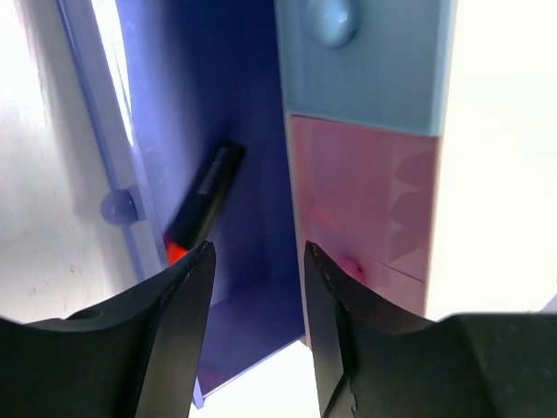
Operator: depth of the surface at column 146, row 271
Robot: 21.3 cm.
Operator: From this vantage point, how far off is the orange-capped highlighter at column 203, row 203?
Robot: 23.3 cm.
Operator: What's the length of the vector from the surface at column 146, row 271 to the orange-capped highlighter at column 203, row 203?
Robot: 5.5 cm.
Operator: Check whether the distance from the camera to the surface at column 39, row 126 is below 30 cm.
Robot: Yes.
